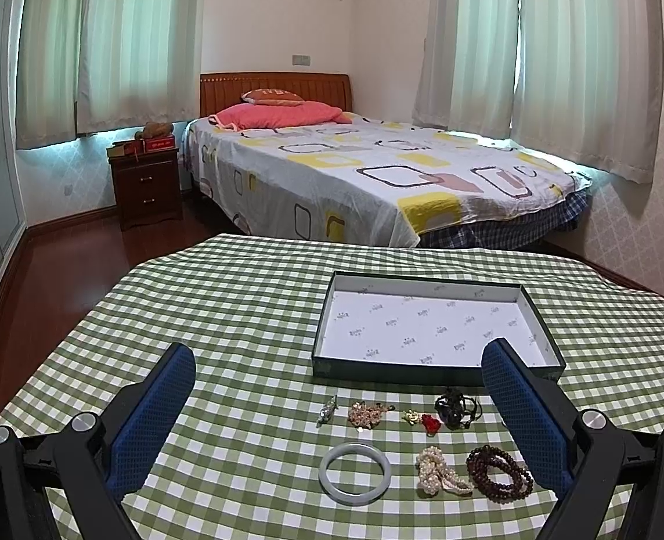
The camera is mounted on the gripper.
[request] what is distance of the nightstand at x=145, y=189 to the camera
Report lengths in feet. No need to be exact. Number only.
[reply] 7
[request] does the green checked tablecloth at x=230, y=322 sit further than 2.1 feet away from the lens
(yes/no)
[reply] no
[request] Compare the bed at x=381, y=177 with pixel x=89, y=355: which one is closer to the camera?
[reply] pixel x=89, y=355
